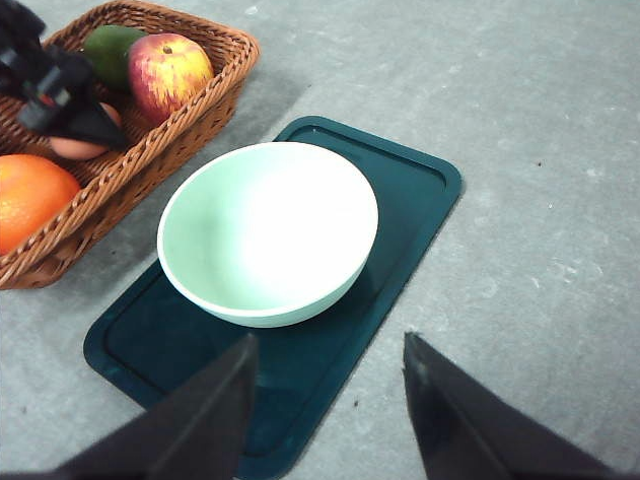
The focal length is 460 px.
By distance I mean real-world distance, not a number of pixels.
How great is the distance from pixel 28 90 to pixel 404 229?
0.906ft

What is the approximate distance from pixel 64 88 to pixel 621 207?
40.9cm

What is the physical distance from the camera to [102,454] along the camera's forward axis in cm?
7.2

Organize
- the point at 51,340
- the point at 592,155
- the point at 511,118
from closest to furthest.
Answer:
1. the point at 51,340
2. the point at 592,155
3. the point at 511,118

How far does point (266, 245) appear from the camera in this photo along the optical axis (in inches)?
13.17

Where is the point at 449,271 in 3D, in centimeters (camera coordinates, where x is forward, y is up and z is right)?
(31.8, -2.2, 9.0)

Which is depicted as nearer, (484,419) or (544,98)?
(484,419)

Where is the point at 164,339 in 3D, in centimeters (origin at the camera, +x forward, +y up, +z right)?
(30.5, -6.5, -10.2)

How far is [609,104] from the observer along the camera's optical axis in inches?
15.74

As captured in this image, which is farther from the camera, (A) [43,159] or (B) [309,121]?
(B) [309,121]

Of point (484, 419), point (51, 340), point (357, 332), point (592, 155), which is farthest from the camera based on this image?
point (592, 155)

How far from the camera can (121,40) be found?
1.345 feet

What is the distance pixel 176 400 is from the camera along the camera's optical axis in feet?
0.29

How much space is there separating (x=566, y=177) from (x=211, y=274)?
11.01 inches

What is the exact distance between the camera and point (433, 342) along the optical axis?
11.42 inches

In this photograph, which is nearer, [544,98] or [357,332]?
[357,332]

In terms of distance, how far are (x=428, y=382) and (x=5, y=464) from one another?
0.950 feet

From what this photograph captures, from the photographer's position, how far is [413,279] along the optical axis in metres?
0.32

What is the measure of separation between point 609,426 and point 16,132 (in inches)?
19.66

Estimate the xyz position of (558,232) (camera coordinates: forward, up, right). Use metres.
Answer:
(0.328, 0.005, 0.171)

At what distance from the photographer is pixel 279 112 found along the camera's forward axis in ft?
1.43

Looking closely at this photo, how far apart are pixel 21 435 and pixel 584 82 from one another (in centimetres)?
51.7

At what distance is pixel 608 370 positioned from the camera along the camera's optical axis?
270 millimetres
